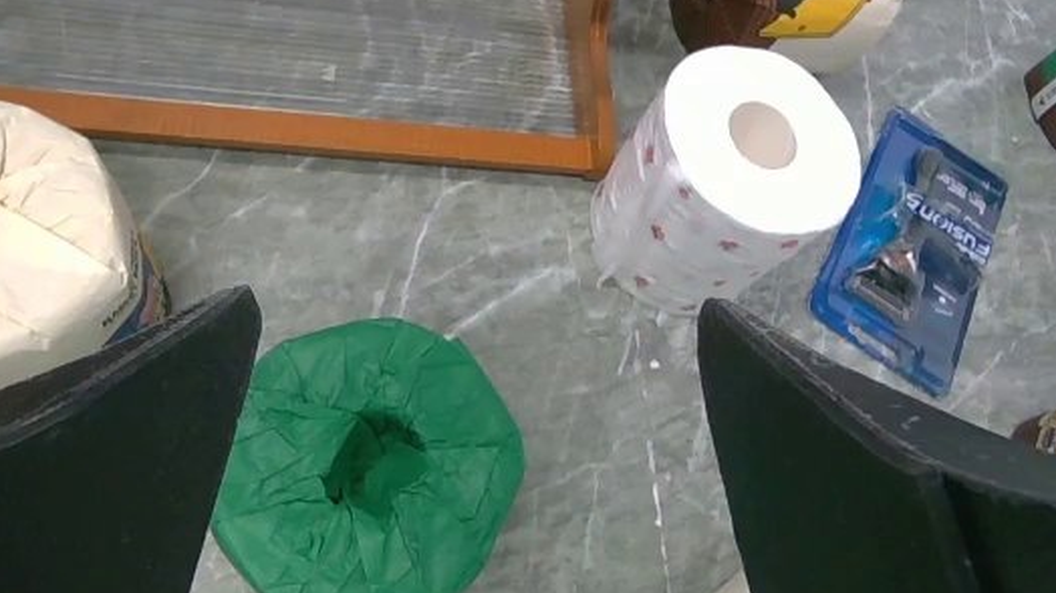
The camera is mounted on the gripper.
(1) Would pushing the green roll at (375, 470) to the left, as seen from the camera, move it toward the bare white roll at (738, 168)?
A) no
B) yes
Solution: A)
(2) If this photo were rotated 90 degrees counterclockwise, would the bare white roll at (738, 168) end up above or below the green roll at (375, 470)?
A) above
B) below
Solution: A)
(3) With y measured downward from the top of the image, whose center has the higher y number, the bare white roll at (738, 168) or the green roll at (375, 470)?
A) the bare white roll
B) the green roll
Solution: B)
